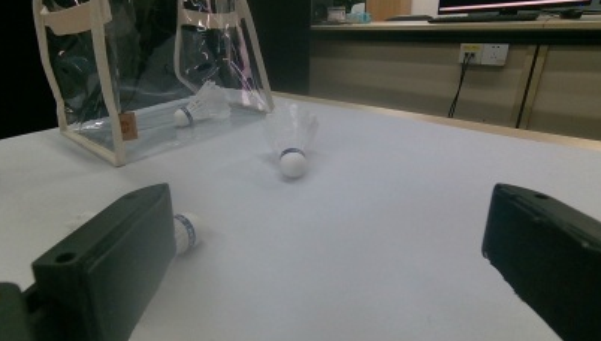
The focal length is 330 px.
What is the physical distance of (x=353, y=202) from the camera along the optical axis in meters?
0.275

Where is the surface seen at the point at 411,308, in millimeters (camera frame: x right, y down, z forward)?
(61, 75, 176)

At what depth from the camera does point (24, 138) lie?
0.466 m

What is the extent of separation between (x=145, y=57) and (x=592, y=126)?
1298mm

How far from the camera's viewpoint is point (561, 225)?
0.062 m

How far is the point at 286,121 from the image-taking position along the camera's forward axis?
13.32 inches

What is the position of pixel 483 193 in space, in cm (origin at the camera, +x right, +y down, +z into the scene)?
(15.8, 2.0, 28.0)

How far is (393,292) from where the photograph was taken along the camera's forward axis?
0.612ft

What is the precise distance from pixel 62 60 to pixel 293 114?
300mm

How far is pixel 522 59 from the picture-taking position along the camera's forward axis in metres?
1.100

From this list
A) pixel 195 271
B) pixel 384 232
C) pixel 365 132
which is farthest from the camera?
pixel 365 132

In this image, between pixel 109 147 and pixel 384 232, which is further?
pixel 109 147

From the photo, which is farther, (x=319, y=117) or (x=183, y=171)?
(x=319, y=117)

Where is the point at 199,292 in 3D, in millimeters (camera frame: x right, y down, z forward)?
(-60, 73, 193)

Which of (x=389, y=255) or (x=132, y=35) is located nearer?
(x=389, y=255)

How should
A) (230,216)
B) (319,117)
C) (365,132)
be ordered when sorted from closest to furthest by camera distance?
(230,216)
(365,132)
(319,117)

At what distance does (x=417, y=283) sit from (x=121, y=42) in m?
0.376

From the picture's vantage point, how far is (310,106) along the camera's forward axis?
0.552m

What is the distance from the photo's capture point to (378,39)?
1.407 m

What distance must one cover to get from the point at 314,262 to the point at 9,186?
333 millimetres

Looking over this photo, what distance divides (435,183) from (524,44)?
1090 mm

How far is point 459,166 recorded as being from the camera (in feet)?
1.079

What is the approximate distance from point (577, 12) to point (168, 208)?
58.81 inches
